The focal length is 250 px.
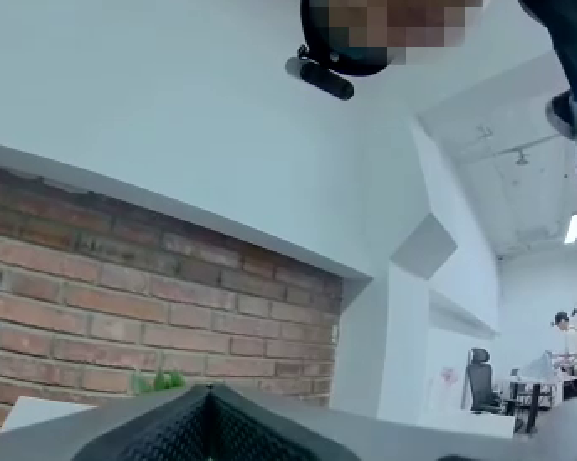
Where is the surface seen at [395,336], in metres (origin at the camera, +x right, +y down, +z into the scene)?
(0.385, 0.351, 0.853)

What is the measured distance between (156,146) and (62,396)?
56.7 cm

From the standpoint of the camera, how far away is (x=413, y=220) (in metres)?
0.888

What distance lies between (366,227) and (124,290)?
824 mm

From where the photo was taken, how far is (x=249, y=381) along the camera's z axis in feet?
2.061

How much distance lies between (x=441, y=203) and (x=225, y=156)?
84.3 centimetres

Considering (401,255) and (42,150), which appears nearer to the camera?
(42,150)

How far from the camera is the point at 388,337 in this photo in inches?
32.33

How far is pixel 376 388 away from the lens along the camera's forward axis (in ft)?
2.496

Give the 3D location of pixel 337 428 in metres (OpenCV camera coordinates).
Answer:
(0.020, 0.063, 0.071)

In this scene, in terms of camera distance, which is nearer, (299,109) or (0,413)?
(0,413)

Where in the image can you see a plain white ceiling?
[10,25]

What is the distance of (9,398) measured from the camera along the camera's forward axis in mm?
223

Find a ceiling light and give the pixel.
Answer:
(574, 230)

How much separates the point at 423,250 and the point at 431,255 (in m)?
0.086

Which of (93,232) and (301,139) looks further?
(301,139)

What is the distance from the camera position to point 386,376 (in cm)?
77.9

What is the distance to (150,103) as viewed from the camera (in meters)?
0.481

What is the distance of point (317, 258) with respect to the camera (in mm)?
768
